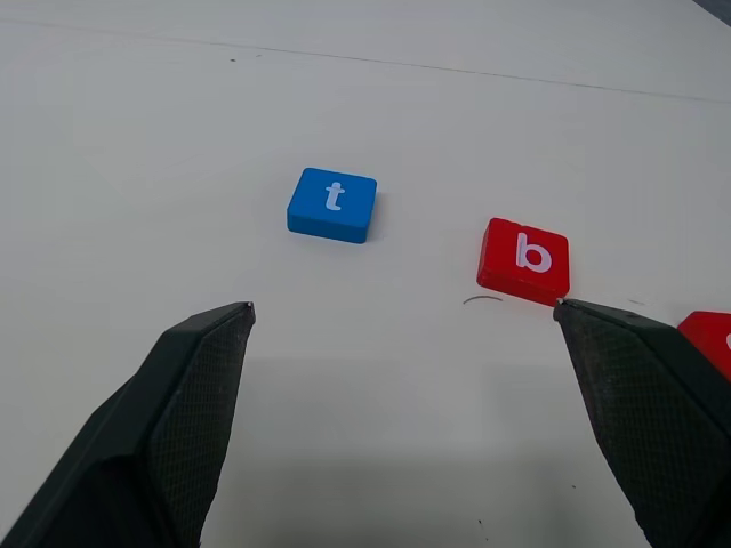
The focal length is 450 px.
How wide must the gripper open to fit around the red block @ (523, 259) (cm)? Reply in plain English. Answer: Close to 3.3 centimetres.
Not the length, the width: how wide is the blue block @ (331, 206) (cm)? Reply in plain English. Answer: I'd say 3.1 centimetres.
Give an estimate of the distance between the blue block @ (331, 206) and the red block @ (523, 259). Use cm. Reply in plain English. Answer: ~7.5 centimetres
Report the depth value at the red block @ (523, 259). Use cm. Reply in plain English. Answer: Estimated at 16.9 centimetres.
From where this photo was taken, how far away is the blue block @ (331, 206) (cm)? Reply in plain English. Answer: Somewhere near 17.3 centimetres.
